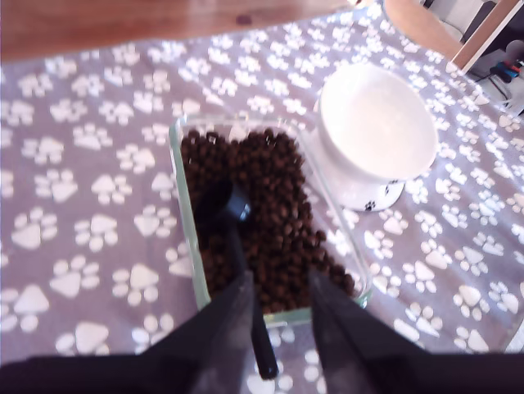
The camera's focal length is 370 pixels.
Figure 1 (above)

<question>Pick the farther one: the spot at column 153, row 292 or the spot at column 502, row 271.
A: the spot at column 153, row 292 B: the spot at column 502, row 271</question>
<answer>B</answer>
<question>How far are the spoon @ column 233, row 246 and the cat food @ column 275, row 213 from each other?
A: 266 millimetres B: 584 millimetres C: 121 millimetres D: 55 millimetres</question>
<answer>D</answer>
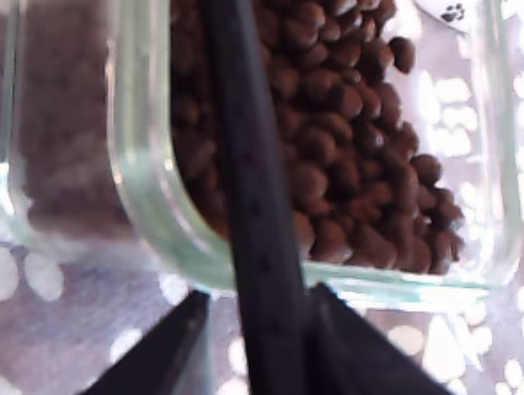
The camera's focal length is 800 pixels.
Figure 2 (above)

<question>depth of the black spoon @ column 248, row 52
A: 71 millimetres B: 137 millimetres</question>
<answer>B</answer>
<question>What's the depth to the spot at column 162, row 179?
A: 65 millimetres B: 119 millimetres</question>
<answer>B</answer>
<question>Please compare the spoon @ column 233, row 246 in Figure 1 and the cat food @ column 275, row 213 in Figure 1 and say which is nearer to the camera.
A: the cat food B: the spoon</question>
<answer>B</answer>
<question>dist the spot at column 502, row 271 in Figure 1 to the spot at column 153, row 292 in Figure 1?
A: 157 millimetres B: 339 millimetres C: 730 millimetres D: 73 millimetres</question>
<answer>B</answer>
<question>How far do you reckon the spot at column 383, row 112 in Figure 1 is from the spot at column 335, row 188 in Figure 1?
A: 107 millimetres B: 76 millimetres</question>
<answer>A</answer>
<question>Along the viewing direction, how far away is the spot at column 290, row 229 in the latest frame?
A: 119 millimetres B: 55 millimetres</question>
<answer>A</answer>
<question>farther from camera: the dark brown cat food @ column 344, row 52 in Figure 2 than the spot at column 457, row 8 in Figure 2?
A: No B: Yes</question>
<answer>A</answer>
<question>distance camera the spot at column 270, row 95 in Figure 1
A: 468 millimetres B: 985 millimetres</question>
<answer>A</answer>
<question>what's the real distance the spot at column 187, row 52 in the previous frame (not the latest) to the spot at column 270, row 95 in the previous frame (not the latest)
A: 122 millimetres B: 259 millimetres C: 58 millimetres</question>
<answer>A</answer>
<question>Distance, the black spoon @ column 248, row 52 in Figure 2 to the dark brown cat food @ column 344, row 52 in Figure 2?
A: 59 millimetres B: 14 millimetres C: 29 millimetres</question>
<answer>A</answer>
